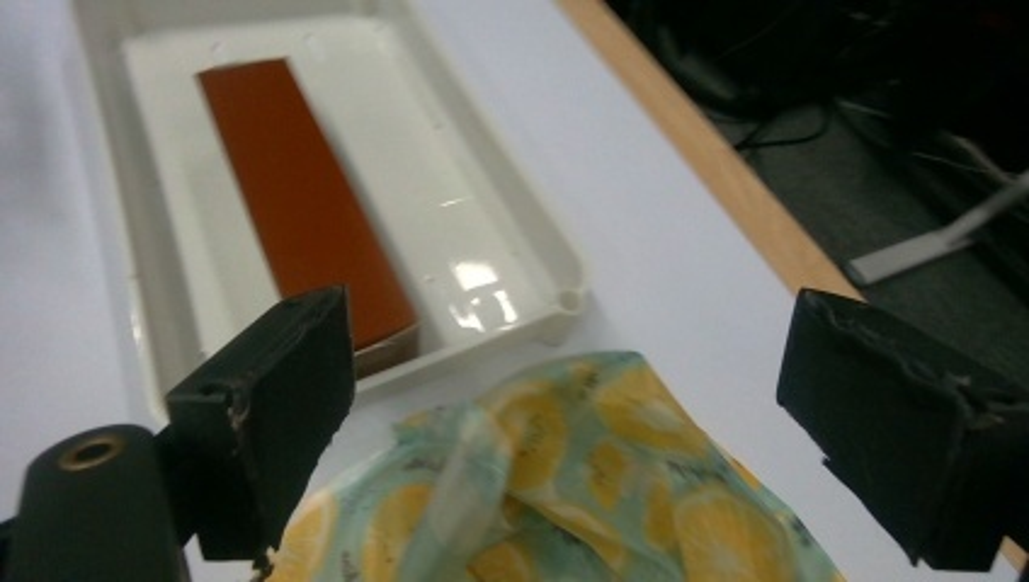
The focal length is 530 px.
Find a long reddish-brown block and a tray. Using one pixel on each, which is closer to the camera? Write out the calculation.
Long reddish-brown block: pixel (319, 243), depth ≈ 23.1 cm
Tray: pixel (484, 258), depth ≈ 31.4 cm
Depths: 23.1 < 31.4
Closer: long reddish-brown block
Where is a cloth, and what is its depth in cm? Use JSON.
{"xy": [559, 478], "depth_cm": 22.5}
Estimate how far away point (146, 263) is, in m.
0.248
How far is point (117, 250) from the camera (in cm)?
27.3
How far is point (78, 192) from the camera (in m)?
0.286
